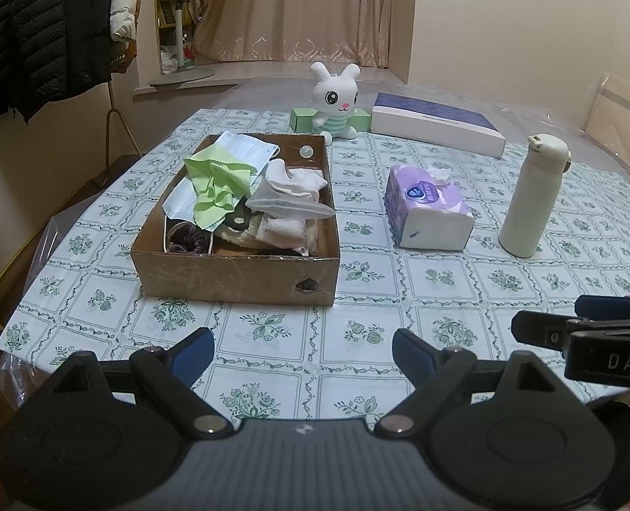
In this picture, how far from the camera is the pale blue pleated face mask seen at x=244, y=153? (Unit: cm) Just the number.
42.8
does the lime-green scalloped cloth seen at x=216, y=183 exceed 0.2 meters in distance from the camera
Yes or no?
yes
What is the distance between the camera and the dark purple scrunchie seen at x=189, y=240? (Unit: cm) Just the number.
35.4
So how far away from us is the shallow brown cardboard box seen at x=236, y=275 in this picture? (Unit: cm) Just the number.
29.9
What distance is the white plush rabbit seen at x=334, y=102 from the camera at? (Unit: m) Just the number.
0.613
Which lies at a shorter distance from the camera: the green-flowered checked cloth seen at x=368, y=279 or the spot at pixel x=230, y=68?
green-flowered checked cloth seen at x=368, y=279
